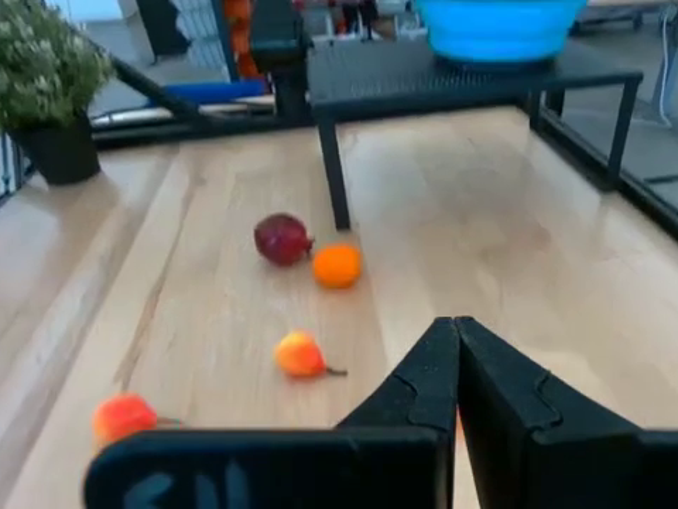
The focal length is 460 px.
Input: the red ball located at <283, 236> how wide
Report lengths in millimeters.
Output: About 47 mm.
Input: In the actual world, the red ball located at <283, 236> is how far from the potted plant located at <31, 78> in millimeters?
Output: About 345 mm.
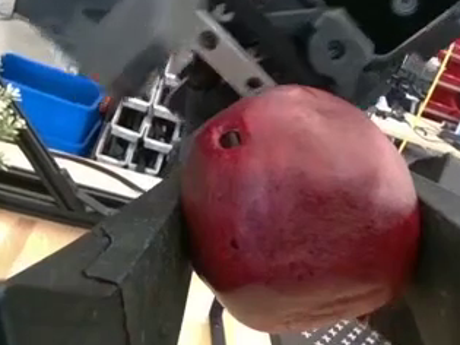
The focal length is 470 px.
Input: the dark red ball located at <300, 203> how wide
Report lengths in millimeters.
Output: About 41 mm.
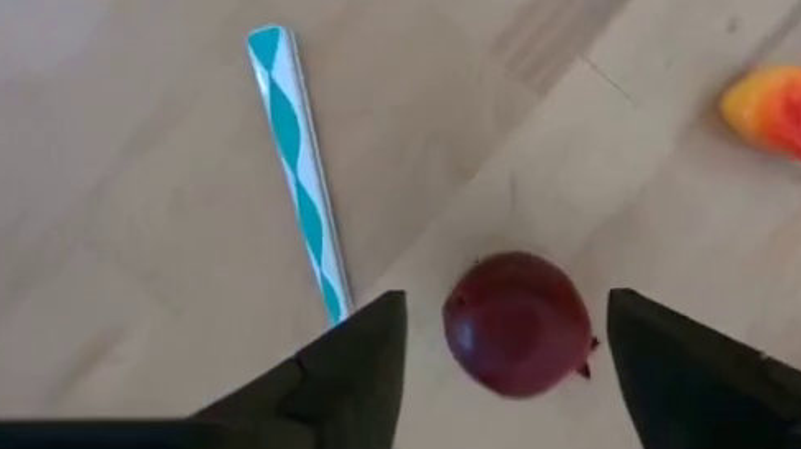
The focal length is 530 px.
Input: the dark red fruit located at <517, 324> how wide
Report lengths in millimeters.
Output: About 45 mm.
